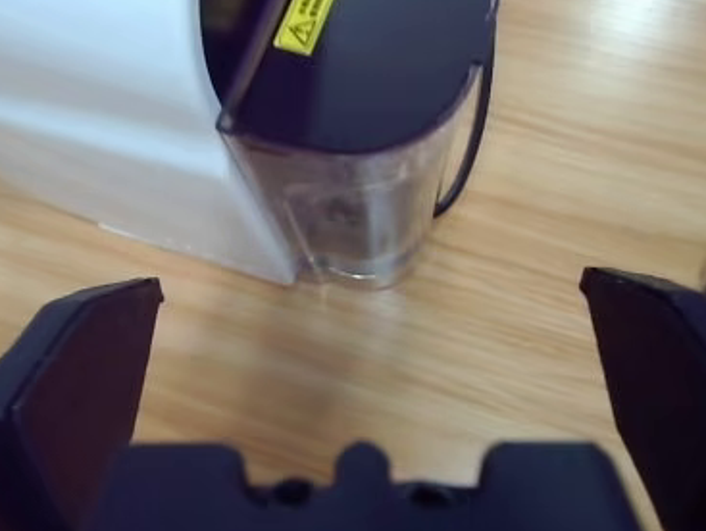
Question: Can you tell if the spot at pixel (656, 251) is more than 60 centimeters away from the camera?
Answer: No.

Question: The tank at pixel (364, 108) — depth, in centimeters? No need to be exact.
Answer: 18 centimeters.

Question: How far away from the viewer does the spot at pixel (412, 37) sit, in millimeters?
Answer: 183 millimeters.

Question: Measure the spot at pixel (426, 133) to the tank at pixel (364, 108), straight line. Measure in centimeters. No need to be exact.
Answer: 2 centimeters.

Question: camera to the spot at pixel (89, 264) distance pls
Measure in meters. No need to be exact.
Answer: 0.35 meters.

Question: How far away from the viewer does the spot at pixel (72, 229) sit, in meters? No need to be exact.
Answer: 0.36 meters.

